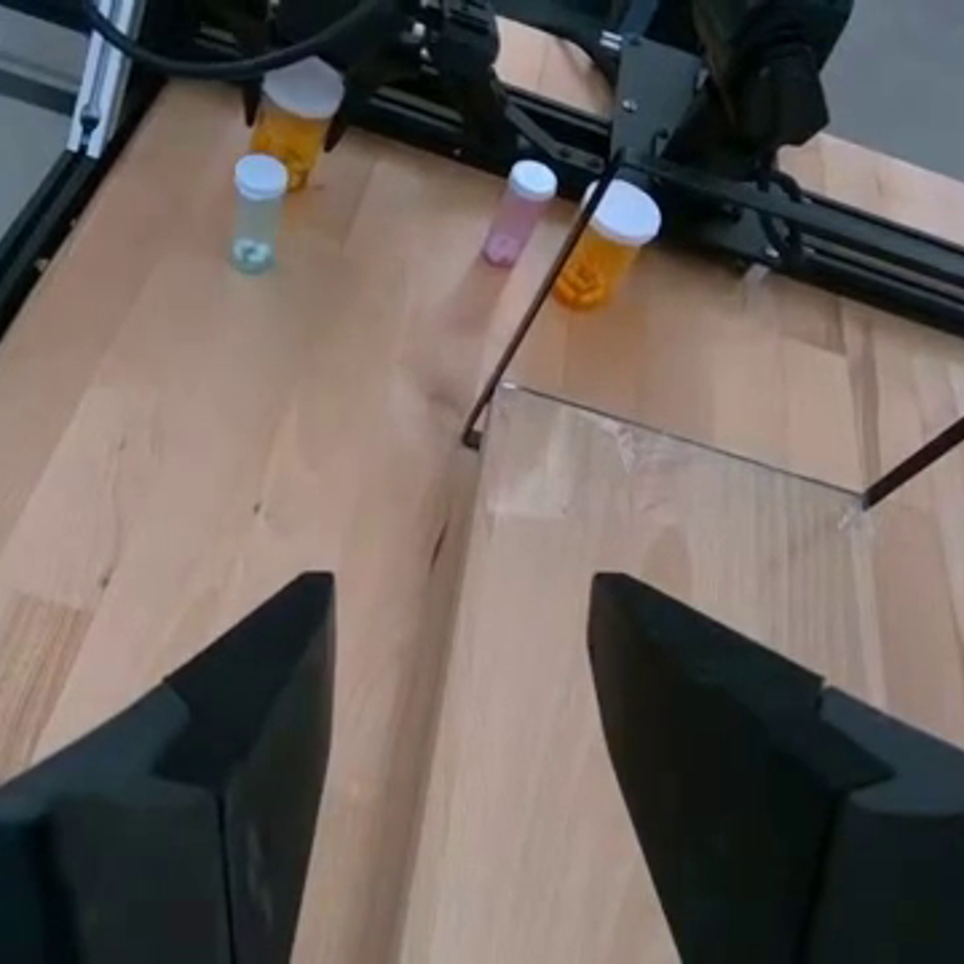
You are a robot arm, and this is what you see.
Question: Along the direction of approach, how far does the white cap at pixel (303, 89) lie ahead of the tips (centimeters)? Number only.
Answer: 42.7

Question: Where is the white cap at pixel (303, 89) left-right relative to the gripper fingers, and how far (centimeters)?
Answer: left 5.4

